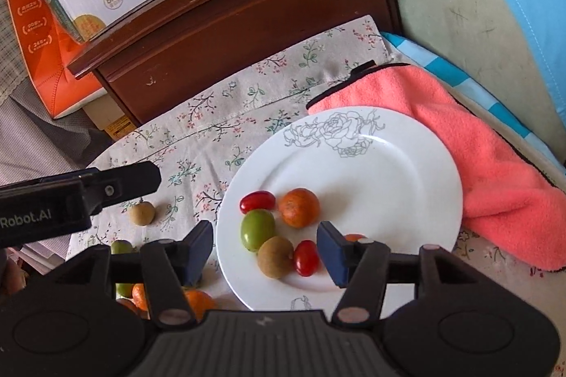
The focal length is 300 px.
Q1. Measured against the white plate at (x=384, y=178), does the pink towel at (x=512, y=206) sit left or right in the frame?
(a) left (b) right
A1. b

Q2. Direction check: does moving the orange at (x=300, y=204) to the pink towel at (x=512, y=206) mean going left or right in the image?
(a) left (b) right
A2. b

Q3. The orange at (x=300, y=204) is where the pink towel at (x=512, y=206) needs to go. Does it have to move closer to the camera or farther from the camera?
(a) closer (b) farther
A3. b

